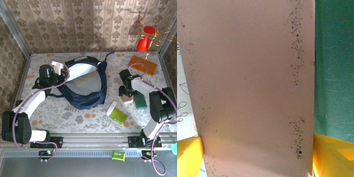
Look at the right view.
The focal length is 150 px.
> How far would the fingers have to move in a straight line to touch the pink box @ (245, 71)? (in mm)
47 millimetres
